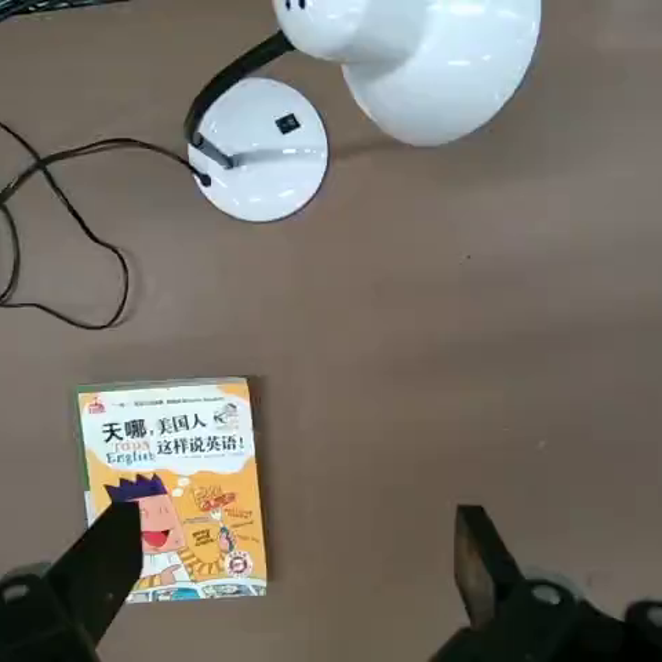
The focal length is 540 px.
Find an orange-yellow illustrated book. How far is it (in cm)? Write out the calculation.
Location: (166, 444)
Edge pixels: (162, 382), (181, 599)
Size in pixels = √((181 − 162)² + (599 − 382)²) = 218 px
True size ≈ 23.5 cm
Depth = focal length × true size / size in pixels = 540 × 23.5 / 218 = 58.2 cm
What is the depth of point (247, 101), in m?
0.522
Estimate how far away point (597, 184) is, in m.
0.560
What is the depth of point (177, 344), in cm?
56.2
